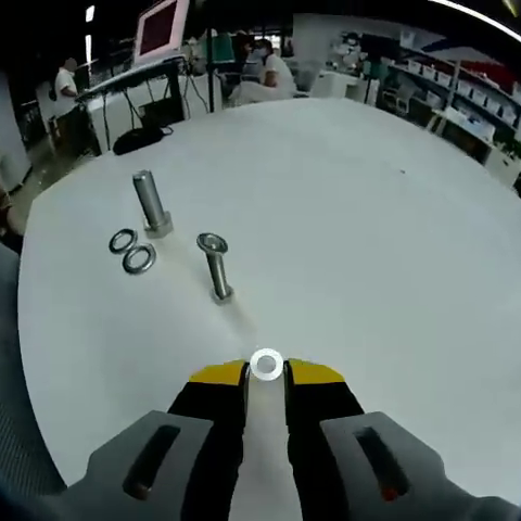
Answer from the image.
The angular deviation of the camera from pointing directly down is 39°.
